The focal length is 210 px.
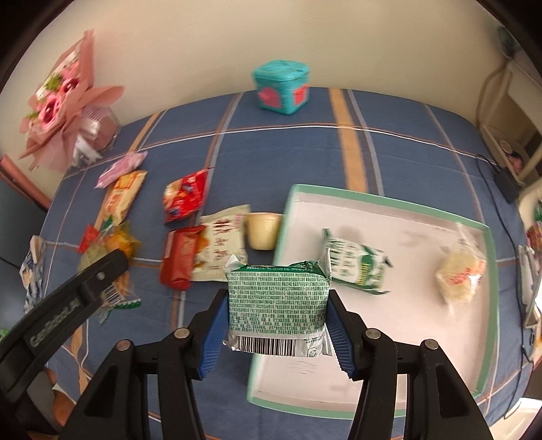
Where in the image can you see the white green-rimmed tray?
(488, 304)

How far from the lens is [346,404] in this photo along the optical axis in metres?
0.154

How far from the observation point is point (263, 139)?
0.295 m

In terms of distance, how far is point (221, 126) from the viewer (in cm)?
32.3

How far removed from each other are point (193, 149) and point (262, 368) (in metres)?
0.331

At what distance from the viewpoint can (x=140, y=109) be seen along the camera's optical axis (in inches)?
16.15

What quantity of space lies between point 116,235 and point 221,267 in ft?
0.524

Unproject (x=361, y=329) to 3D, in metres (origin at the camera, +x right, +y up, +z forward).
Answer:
(0.037, -0.039, 0.078)

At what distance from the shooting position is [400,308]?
18.5cm

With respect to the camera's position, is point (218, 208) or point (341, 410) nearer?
point (341, 410)

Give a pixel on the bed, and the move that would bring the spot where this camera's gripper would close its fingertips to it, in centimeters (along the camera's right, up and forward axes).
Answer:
[389,162], offset (16.5, 14.7, 12.6)

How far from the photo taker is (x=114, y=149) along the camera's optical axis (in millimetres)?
372

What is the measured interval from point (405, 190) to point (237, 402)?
0.329m

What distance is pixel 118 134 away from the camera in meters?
0.402

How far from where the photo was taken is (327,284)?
108 mm

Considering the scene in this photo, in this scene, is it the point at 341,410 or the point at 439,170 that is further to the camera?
the point at 439,170

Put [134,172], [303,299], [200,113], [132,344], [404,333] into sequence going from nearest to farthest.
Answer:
[132,344] < [303,299] < [404,333] < [134,172] < [200,113]

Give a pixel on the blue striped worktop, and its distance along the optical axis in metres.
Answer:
(305, 149), 0.277 metres

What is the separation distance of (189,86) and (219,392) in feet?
1.949

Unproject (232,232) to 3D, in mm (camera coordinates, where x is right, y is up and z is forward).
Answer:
(-46, 6, 223)

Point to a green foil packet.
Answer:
(278, 301)
